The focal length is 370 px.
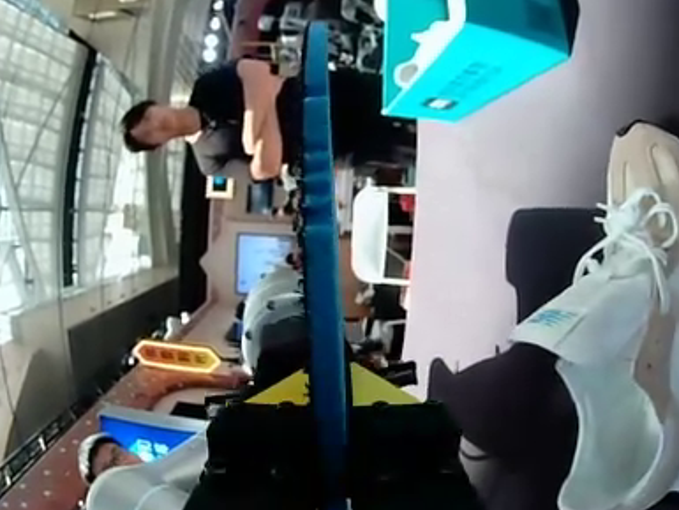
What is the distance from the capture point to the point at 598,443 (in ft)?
0.62

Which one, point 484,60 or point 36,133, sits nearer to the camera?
point 484,60

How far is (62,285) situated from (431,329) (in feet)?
19.93

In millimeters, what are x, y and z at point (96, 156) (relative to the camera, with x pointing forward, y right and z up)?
(5298, -4245, 1650)

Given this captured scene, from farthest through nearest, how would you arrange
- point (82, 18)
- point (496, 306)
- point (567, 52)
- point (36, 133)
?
point (82, 18)
point (36, 133)
point (496, 306)
point (567, 52)

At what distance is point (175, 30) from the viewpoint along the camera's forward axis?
5160mm

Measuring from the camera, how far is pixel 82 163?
16.451 feet

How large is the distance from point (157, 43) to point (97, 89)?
135.4 centimetres

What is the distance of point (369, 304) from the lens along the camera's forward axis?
2746mm

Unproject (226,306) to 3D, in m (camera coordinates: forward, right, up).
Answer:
(7.114, -2.235, -1.036)

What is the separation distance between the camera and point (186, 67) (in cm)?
560.3

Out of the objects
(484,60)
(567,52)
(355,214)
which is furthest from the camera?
(355,214)

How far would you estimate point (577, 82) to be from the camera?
31.3 cm

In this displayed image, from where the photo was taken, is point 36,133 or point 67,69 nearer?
point 36,133

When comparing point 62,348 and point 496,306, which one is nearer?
point 496,306

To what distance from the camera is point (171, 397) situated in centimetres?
438.5

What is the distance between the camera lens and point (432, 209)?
78.8 cm

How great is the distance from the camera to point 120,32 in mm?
4822

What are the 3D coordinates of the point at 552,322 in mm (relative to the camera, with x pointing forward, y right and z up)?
(166, 109, -36)

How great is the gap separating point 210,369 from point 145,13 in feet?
19.52

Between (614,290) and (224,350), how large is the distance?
227.93 inches

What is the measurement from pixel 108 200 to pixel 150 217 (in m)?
1.14

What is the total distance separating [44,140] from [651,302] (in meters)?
6.46
